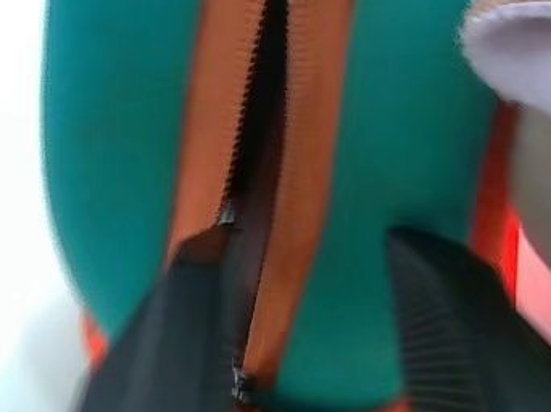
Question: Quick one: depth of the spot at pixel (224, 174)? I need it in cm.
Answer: About 9.7 centimeters

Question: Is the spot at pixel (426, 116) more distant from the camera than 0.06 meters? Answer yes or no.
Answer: Yes

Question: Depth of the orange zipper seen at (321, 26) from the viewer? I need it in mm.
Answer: About 80 millimeters

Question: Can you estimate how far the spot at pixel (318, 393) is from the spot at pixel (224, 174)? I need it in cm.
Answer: About 4.4 centimeters

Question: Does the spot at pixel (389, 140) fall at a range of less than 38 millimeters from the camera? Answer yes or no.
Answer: No

